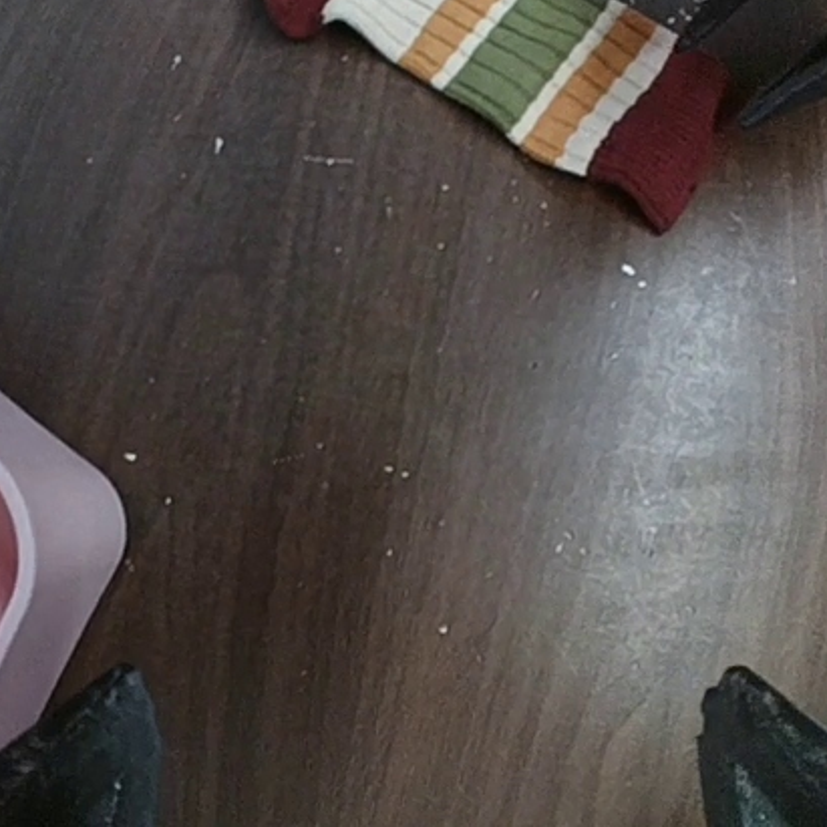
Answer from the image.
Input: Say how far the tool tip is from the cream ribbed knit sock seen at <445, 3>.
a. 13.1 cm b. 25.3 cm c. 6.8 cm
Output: b
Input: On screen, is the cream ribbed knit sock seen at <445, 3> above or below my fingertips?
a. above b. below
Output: a
